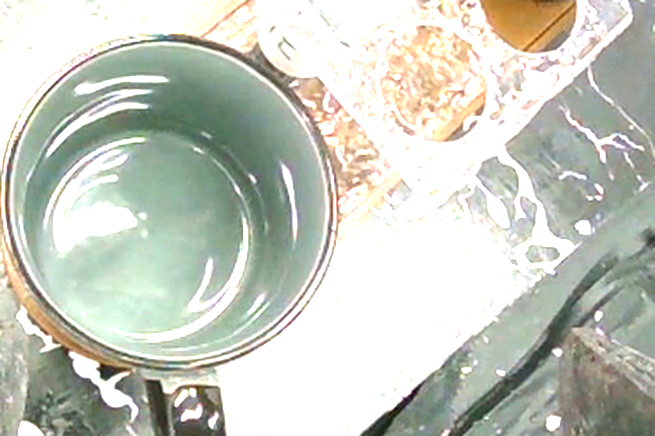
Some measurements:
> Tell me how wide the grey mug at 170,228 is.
8.5 cm
